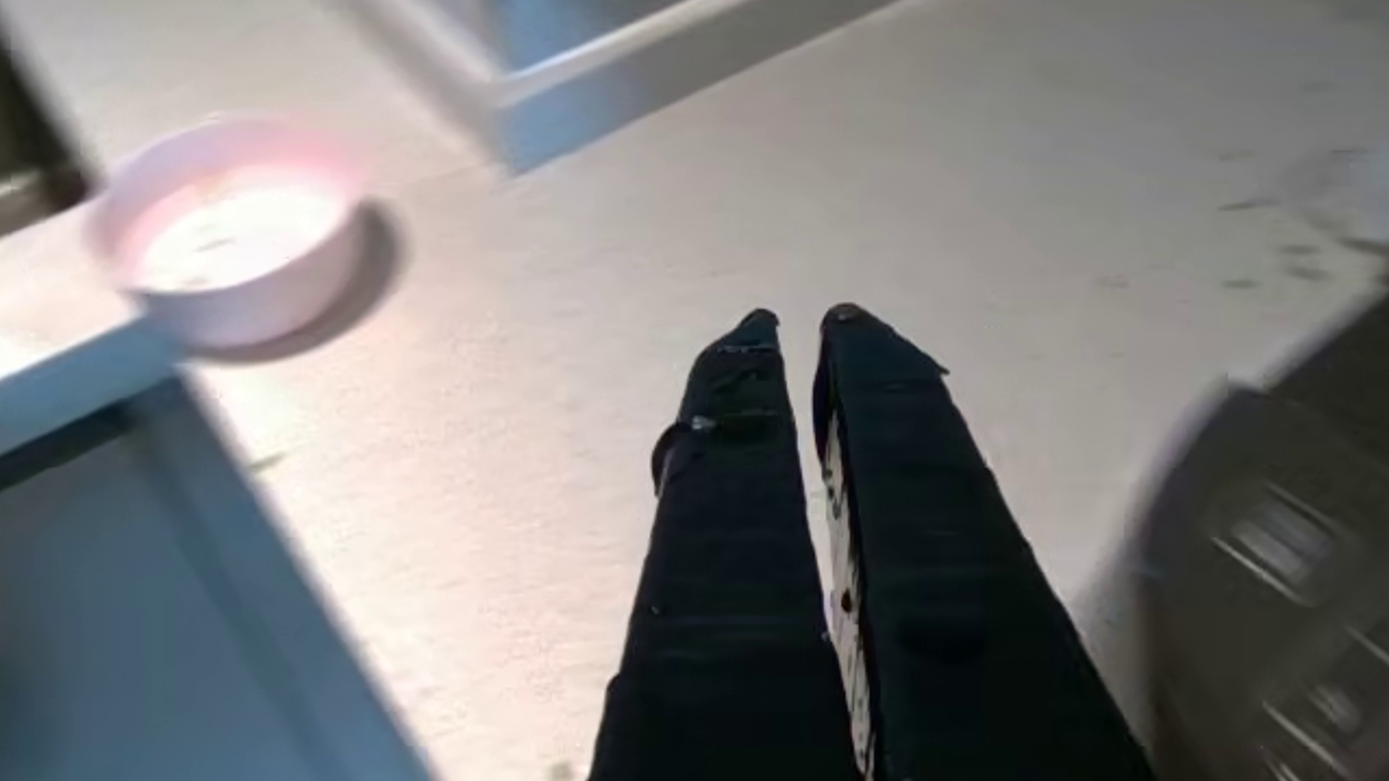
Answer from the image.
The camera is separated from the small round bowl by 66.0 cm.
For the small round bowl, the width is 11.8 cm.
